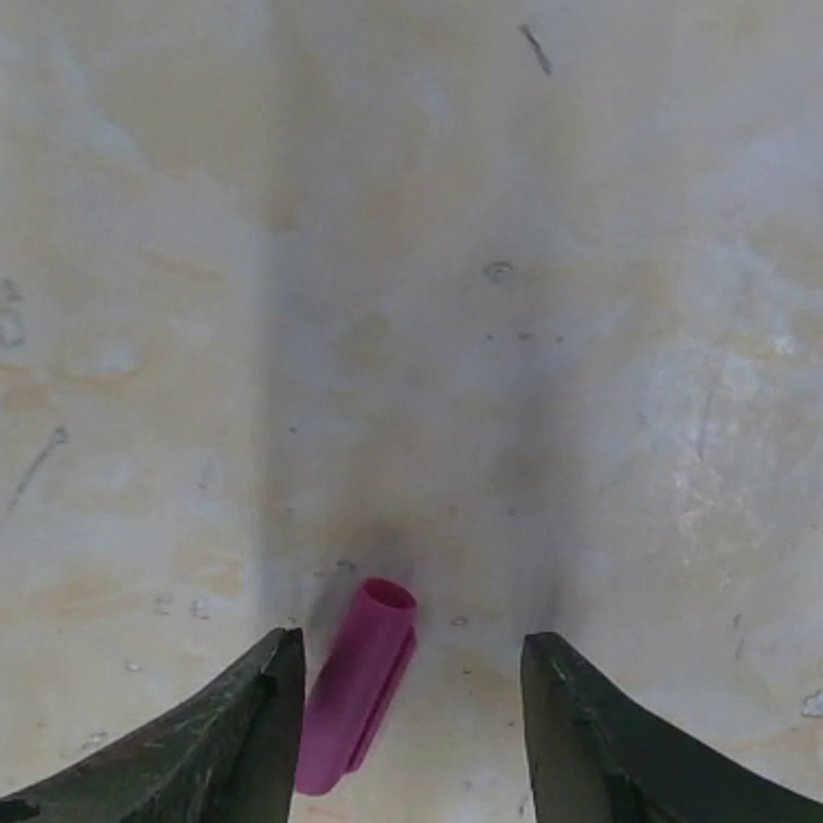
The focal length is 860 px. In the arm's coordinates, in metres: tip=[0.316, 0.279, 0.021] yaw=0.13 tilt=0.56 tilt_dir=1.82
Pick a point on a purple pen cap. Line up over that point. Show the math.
Purple pen cap: pixel (376, 639)
Going straight down, the gripper lands at: (415, 645)
Error right in the image ≈ -0.007 m
Error up in the image ≈ 0.003 m
Image right, in the arm's axes = (cos(yaw), sin(yaw)) = (cos(0.13), sin(0.13)) = (0.992, 0.130)
Image up, in the arm's axes = (-sin(yaw), cos(yaw)) = (-0.130, 0.992)
Move = error right · image right + error up · image up = -0.007 · (0.992, 0.130) + 0.003 · (-0.130, 0.992) = (-0.007, 0.002) m
New position = tip + move = (0.316, 0.279) + (-0.007, 0.002) = (0.309, 0.281) m
Distance to move = √((-0.007)² + 0.002²) = 0.007 m
Lined up before the move (within 0.02 m)? 0.007 < 0.02, so yes
